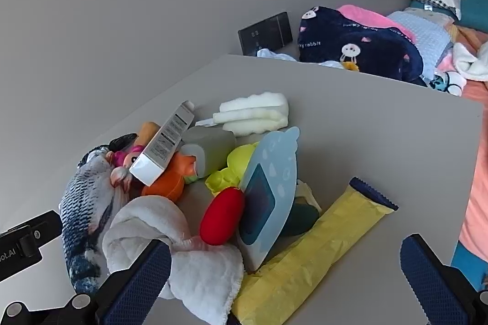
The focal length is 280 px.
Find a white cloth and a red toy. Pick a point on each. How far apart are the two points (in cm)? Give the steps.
White cloth: at (175, 246), depth ≈ 17.8 cm
Red toy: at (220, 215), depth ≈ 19.0 cm
Difference across the image ≈ 3.8 cm
Depth difference = 19.0 - 17.8 = 1.2 cm
Straight-line distance = √(difference across the image² + depth difference²) = √(3.8² + 1.2²) = 4.0 cm
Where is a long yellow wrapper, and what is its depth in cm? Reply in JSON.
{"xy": [312, 251], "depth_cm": 17.9}
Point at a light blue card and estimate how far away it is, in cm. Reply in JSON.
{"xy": [272, 193], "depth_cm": 18.3}
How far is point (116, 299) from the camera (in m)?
0.064
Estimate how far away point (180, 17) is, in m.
0.438
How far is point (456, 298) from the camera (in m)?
0.063
